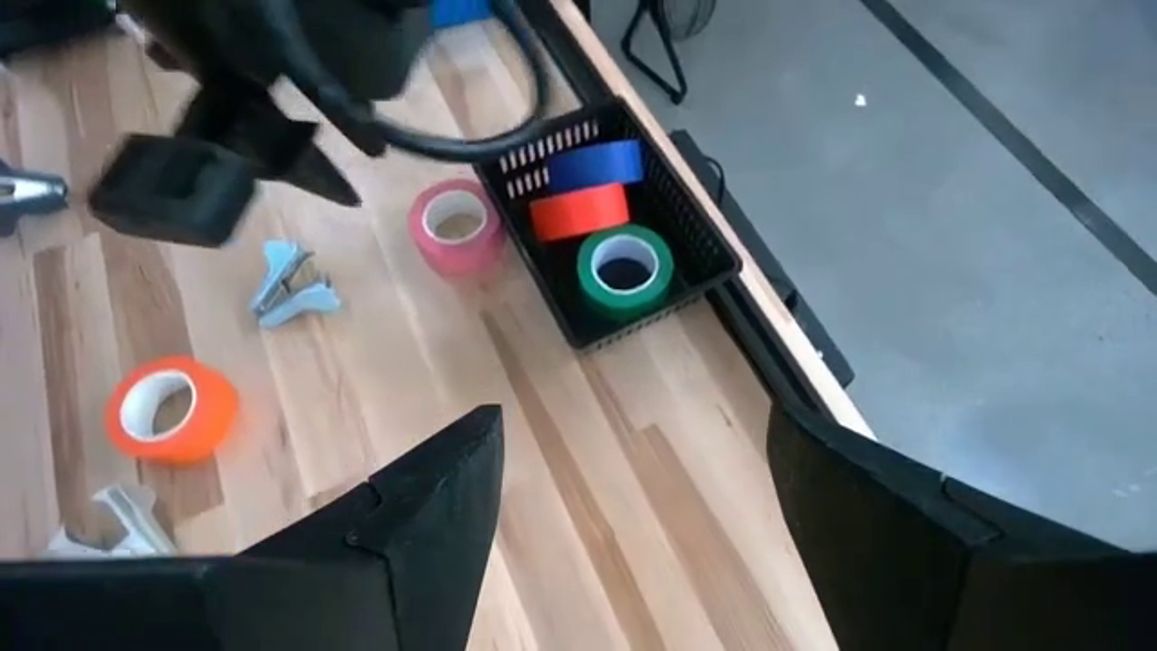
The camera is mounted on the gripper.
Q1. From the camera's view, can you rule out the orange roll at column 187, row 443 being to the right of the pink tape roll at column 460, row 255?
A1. Yes

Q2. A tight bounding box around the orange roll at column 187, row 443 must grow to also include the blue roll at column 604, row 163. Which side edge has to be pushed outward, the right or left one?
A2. Right

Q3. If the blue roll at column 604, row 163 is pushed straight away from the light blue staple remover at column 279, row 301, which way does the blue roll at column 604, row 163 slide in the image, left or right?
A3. Right

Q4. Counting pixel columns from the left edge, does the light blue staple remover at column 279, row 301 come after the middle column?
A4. No

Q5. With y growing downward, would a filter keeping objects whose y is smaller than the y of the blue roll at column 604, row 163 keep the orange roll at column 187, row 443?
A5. No

